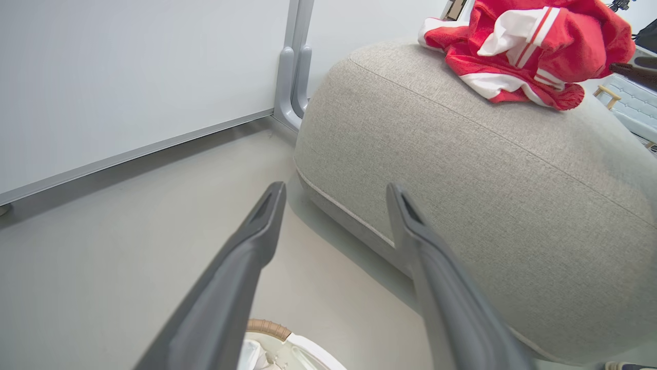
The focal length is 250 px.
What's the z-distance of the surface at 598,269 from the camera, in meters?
It's about 0.256 m away.
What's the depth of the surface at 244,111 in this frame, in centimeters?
Its depth is about 60.2 cm.
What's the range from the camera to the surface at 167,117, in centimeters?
I'd say 45.8 cm.
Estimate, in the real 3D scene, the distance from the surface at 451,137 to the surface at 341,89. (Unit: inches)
About 6.4 in apart.
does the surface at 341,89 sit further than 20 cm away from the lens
Yes.
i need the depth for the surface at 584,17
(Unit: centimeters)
About 25.4 cm from the camera.
